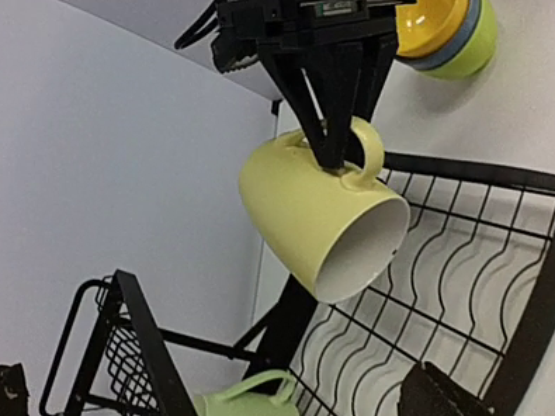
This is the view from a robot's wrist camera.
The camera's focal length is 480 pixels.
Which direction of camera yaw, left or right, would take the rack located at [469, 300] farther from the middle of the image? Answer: Left.
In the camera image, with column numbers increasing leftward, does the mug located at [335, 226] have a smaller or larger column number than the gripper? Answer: Smaller.
